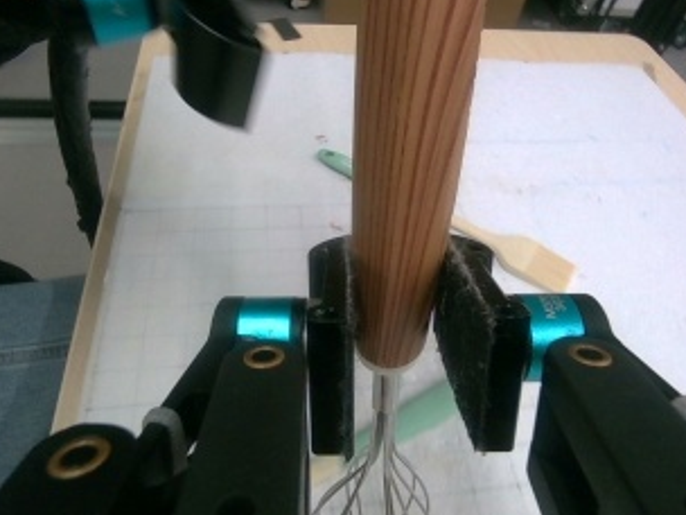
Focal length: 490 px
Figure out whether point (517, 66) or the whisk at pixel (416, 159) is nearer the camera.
The whisk at pixel (416, 159) is in front.

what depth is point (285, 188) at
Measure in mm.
It's about 361mm away.

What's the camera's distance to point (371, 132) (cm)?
Close to 8.0cm.

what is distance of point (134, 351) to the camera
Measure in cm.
About 27.2cm from the camera.

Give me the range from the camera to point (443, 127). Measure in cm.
7.8cm from the camera.

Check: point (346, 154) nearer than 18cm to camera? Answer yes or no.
no

